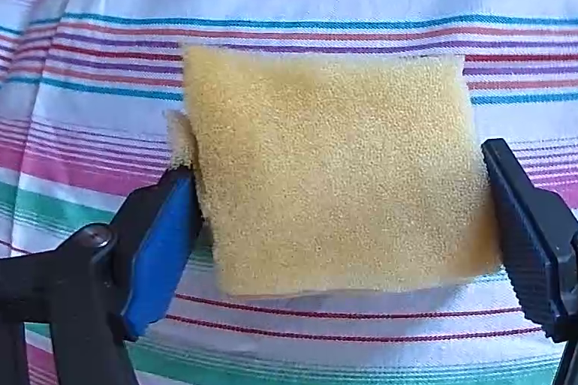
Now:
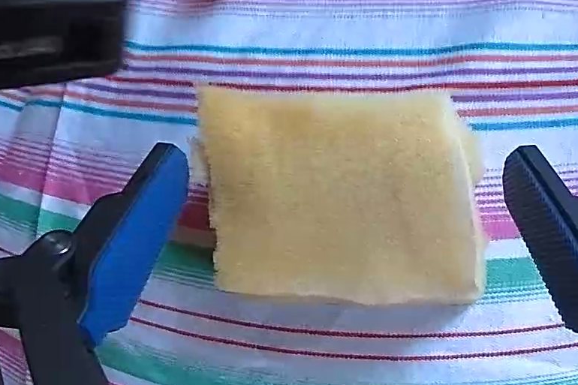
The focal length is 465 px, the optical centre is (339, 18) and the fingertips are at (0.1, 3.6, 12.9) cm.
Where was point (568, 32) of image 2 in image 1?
[557, 7]
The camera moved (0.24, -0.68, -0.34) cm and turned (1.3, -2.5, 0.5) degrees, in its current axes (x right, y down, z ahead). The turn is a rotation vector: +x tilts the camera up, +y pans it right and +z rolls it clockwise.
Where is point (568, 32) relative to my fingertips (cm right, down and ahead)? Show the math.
In image 1: (557, 7)
Lens distortion: too large to triangulate
Depth by eye ≈ 17.3 cm
Right of the camera ≈ 9.3 cm
Down from the camera ≈ 0.6 cm
Offset = (right, down, depth) - fingertips = (9.3, 0.6, 17.3) - (0.1, 3.6, 12.9) = (9.2, -3.0, 4.4) cm
Between the fingers? no
